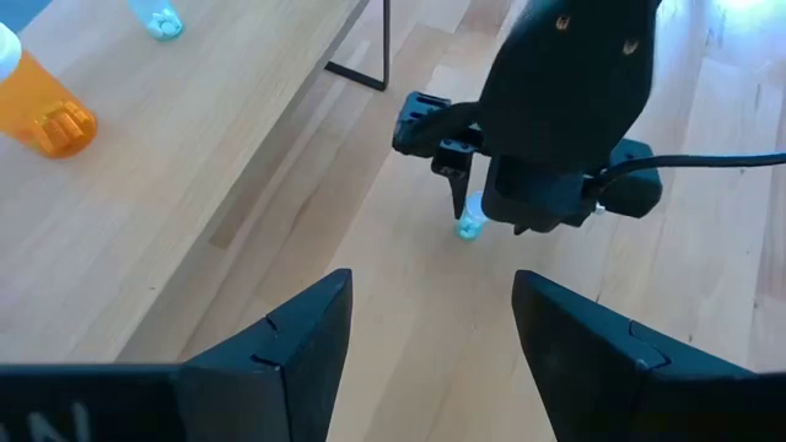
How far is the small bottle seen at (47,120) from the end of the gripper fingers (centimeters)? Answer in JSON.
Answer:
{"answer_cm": 25.5}
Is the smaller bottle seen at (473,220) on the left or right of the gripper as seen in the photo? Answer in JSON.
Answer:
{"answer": "right"}
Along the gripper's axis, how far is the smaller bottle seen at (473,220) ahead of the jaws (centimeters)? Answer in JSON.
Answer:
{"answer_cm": 24.5}
